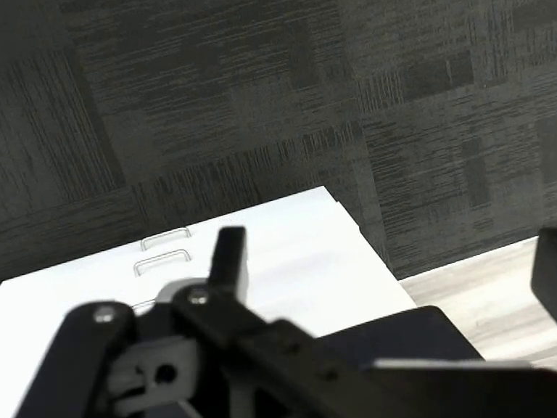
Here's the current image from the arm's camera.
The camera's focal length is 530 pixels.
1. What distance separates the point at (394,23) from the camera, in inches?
52.2 in
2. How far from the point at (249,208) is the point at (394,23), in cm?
59.4 cm
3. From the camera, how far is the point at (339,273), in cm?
91.1 cm
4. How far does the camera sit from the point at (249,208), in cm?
132.5 cm
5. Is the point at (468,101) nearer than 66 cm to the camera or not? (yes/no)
No
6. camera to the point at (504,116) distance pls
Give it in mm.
1467 mm
